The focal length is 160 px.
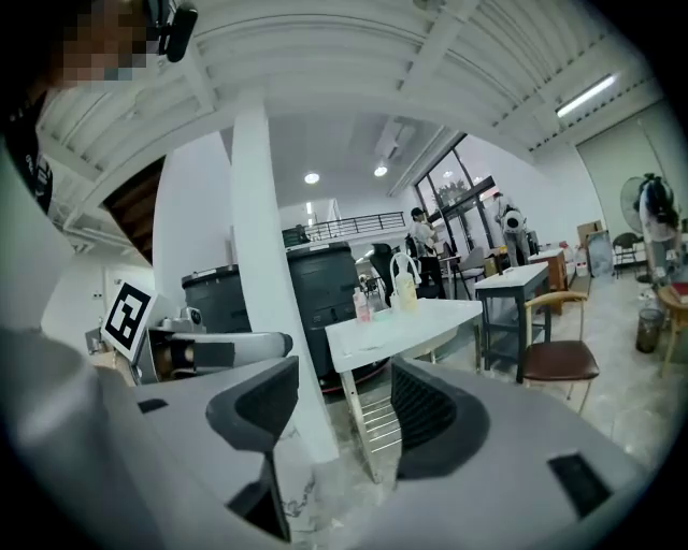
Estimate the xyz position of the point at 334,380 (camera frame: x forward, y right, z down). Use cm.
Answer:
(99.9, -5.4, 68.8)

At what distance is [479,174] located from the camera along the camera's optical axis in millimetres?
3541

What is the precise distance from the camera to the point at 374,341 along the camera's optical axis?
565 millimetres

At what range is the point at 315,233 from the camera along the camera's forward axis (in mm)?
6420

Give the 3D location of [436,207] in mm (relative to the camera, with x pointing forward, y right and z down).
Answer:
(5663, 3769, -2879)

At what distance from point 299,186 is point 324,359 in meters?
6.428

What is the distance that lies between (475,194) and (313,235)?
6.004m

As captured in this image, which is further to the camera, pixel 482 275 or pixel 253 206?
pixel 482 275

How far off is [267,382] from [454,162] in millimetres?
6991

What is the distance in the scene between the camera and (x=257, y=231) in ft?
2.362

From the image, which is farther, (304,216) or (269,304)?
(304,216)

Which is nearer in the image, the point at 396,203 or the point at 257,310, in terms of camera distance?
the point at 257,310

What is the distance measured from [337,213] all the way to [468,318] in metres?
6.743

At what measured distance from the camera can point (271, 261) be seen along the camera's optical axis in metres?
0.724

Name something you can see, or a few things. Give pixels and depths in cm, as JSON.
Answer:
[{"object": "table", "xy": [415, 320], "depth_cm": 71.0}]

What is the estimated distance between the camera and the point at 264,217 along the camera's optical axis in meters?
0.733

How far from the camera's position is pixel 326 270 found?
1079mm

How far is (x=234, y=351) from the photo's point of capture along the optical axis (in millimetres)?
112
